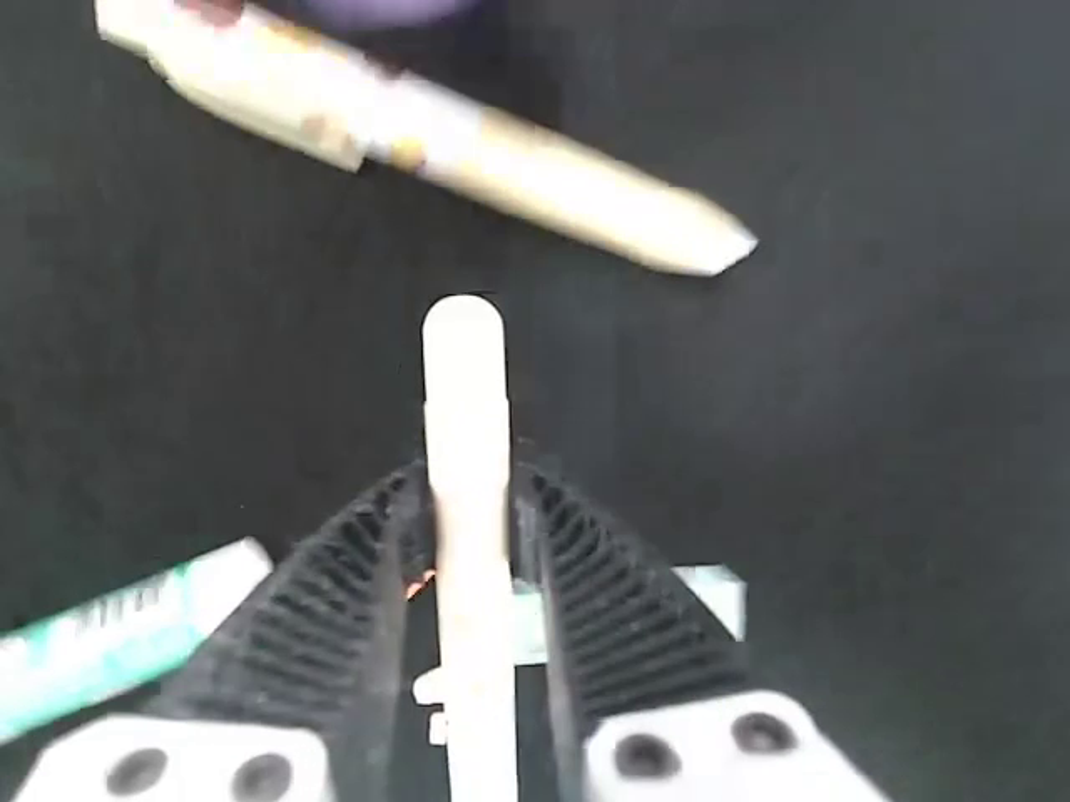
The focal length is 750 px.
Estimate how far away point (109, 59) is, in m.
0.160
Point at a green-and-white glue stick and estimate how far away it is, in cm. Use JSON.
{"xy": [106, 647], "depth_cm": 15.9}
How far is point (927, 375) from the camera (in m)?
0.182
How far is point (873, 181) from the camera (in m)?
0.174
